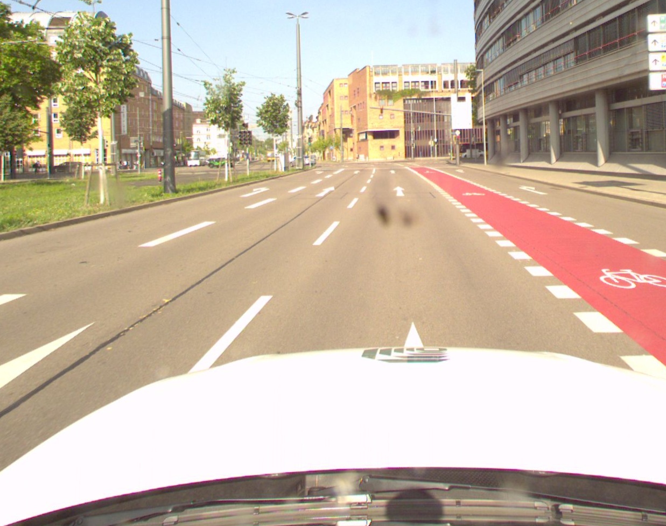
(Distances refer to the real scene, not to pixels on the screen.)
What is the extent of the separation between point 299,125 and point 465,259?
4195cm

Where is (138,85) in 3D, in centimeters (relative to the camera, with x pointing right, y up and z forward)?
(-563, 514, 1534)

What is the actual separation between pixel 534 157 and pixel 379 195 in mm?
20890

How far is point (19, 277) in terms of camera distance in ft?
23.8

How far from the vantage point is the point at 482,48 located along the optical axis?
45.5m

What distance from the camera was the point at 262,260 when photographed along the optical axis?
7709mm

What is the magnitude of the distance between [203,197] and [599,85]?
19.0m

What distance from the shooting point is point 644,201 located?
45.1ft

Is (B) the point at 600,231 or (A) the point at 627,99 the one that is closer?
(B) the point at 600,231

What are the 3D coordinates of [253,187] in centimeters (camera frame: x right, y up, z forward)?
(-346, 344, 2406)

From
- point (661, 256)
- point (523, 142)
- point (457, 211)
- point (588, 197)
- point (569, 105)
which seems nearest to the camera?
point (661, 256)

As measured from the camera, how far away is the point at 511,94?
118ft

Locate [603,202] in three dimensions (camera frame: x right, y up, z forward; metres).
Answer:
(7.85, 1.65, 14.27)

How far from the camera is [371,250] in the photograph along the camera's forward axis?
821cm

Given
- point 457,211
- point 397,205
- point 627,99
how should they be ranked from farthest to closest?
point 627,99
point 397,205
point 457,211

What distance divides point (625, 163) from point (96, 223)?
22.0 metres

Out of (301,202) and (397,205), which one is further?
(301,202)

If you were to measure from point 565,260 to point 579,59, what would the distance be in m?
23.2

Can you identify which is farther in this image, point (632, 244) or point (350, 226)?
point (350, 226)

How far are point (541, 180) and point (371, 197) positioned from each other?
1084cm

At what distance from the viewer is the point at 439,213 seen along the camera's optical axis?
12.8m

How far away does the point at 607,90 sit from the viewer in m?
23.4

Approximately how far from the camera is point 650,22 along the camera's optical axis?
43.2ft
